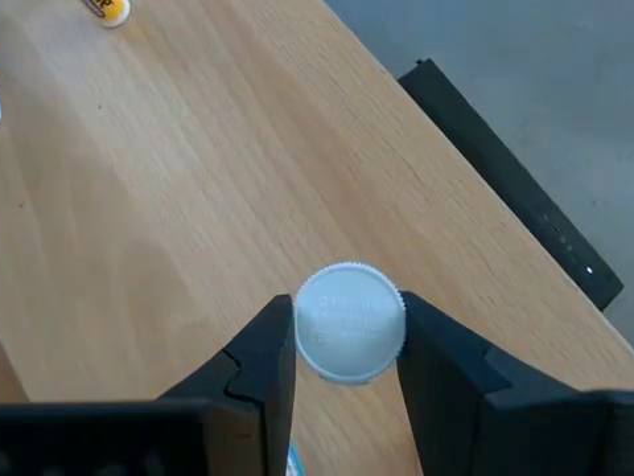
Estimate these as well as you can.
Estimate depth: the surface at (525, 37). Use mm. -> The depth is 1176 mm.
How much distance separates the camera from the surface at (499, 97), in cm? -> The surface at (499, 97) sits about 115.6 cm away.
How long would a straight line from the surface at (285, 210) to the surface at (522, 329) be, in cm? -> Looks like 9.6 cm.
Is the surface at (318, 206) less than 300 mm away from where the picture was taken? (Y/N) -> Y.
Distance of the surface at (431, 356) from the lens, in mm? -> 78 mm, roughly.
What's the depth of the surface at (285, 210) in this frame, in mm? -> About 168 mm from the camera.
